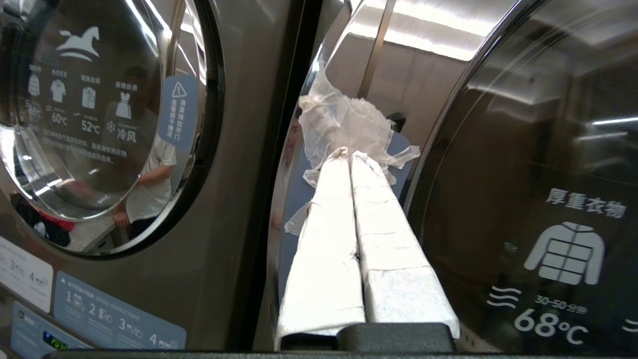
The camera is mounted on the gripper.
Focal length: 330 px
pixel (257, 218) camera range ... 465mm.
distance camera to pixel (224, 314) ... 477mm.
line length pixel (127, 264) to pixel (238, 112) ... 310mm.
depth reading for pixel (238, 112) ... 434mm.
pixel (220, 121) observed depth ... 441mm.
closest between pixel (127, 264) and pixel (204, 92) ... Pixel (204, 92).
